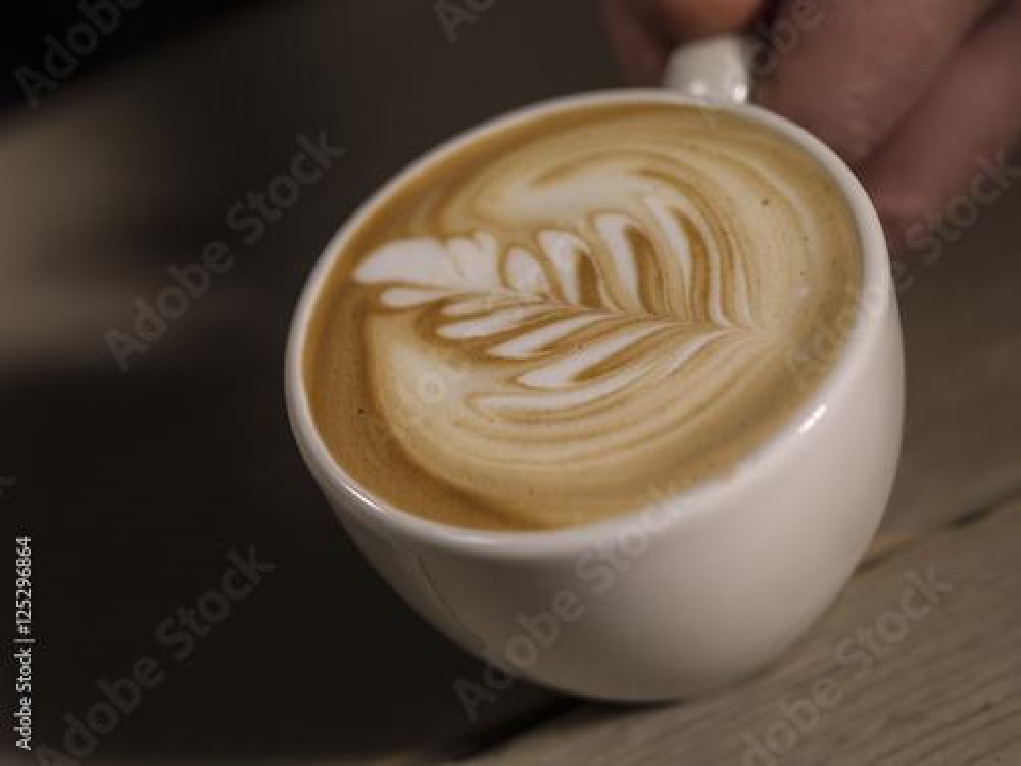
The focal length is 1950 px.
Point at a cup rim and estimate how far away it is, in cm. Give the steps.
Pixel: (615, 523)
Edges: (303, 456), (879, 235)
Span in pixels = √((879 − 303)² + (456 − 235)²) = 617 px
Actual span ≈ 9.0 cm
Depth = focal length × actual span / span in pixels = 1950 × 9.0 / 617 = 28.4 cm
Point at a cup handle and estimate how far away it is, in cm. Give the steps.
Pixel: (713, 68)
Edges: (664, 74), (748, 66)
Span in pixels = √((748 − 664)² + (74 − 66)²) = 84 px
Actual span ≈ 1.5 cm
Depth = focal length × actual span / span in pixels = 1950 × 1.5 / 84 = 34.8 cm
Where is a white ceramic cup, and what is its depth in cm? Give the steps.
Pixel: (672, 548)
Edges: (440, 628), (899, 358)
Span in pixels = √((899 − 440)² + (628 − 358)²) = 533 px
Actual span ≈ 7.8 cm
Depth = focal length × actual span / span in pixels = 1950 × 7.8 / 533 = 28.5 cm
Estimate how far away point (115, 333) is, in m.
0.434
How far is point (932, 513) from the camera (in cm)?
33.6
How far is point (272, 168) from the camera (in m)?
0.476
